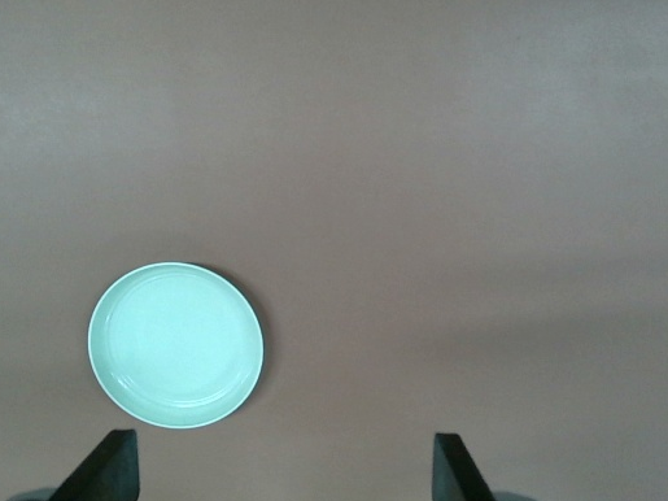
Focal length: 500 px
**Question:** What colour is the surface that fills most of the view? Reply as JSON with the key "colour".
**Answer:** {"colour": "greyish brown"}

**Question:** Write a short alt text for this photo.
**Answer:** Plate on a plain surface, gripper fingers below

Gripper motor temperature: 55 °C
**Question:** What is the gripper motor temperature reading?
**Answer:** 55 °C

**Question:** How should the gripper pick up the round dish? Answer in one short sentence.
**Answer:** Grip it gently by the rim and keep it level while lifting.

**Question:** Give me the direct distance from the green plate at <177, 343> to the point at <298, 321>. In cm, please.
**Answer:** 14.5 cm

